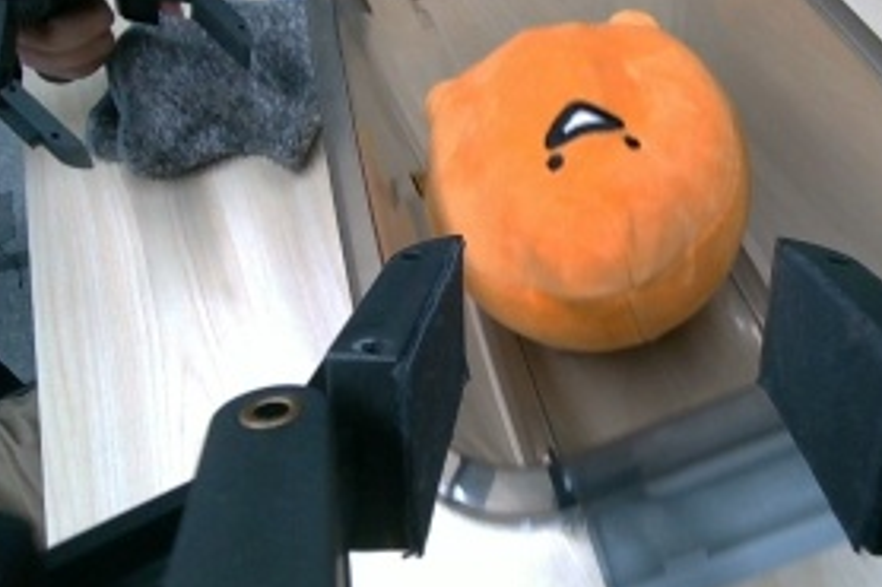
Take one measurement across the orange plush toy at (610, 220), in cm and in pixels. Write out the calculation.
Physical size: about 12.5 cm
Edges: (517, 35), (665, 330)
Apparent size = sqrt((665 - 517)^2 + (330 - 35)^2) = 330 px
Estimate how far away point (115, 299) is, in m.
0.353
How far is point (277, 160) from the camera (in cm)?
37.3
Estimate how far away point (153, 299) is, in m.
0.350
